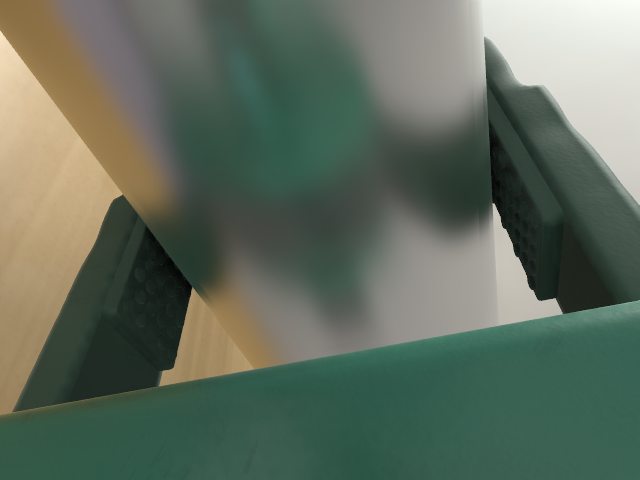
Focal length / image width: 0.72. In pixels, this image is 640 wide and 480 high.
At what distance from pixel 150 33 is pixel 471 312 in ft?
0.274

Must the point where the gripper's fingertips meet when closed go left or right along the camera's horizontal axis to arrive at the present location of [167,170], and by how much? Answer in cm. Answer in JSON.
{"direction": "left", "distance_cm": 2.1}

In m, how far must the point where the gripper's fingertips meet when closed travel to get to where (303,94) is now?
0.087

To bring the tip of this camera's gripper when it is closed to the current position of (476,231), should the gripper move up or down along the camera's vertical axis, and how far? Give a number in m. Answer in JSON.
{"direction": "down", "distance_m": 0.038}

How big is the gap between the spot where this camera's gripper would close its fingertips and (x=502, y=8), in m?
0.952

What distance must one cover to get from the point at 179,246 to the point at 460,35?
5.6cm

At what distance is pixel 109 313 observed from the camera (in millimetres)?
87

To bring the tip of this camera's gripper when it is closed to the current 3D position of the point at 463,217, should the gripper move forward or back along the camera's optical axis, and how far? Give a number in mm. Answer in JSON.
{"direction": "back", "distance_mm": 56}

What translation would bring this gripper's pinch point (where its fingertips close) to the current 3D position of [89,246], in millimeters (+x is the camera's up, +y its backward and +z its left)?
(-42, -69, 103)

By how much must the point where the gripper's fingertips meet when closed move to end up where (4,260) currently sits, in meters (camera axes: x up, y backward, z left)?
(-0.047, -0.026, 0.112)

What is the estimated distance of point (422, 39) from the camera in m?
0.060

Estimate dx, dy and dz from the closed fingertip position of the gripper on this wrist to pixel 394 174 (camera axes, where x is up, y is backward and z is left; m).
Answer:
(-0.030, 0.072, -0.011)

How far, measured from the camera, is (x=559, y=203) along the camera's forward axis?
73 mm

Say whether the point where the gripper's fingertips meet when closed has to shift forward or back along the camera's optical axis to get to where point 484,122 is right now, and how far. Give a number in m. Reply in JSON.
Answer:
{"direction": "back", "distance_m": 0.057}

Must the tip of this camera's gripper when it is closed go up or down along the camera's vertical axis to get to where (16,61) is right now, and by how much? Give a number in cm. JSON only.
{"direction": "up", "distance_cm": 3.6}

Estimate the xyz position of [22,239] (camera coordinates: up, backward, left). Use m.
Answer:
(0.000, -0.176, 0.112)

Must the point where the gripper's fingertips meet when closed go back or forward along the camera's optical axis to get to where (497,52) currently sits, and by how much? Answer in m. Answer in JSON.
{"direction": "back", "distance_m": 0.029}

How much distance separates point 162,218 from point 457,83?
5.1cm

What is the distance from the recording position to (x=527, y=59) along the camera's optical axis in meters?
0.788

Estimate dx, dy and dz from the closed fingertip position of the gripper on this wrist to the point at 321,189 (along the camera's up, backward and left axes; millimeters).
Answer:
(-32, 75, 0)
